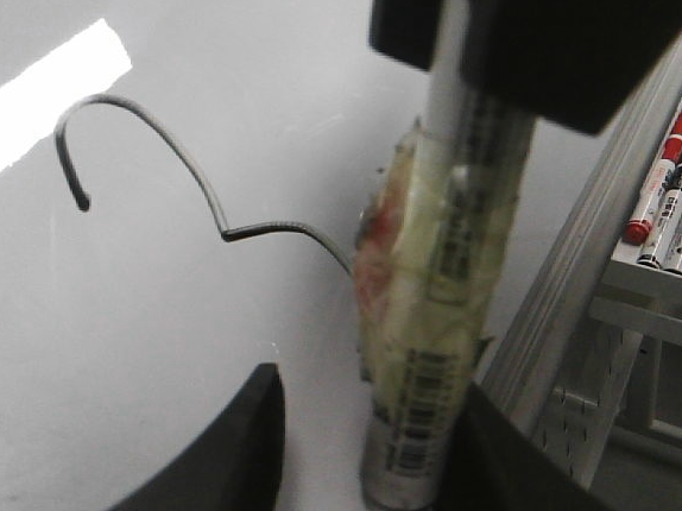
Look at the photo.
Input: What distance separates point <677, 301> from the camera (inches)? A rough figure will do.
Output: 16
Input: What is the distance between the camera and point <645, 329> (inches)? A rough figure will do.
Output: 17
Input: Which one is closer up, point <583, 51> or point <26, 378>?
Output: point <583, 51>
